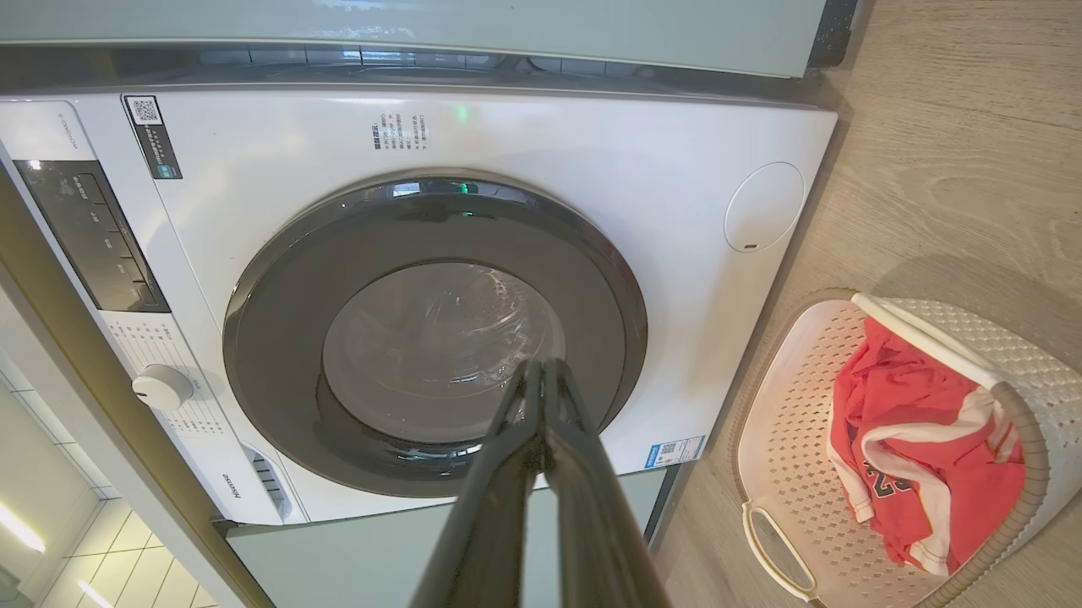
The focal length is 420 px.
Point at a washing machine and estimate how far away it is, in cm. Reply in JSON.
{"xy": [340, 241], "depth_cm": 39.9}
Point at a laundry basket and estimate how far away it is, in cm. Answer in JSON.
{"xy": [787, 478], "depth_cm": 48.2}
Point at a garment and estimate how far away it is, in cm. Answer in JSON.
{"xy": [922, 446], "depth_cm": 36.2}
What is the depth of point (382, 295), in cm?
47.2
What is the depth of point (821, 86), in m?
0.47
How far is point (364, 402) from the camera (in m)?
0.54
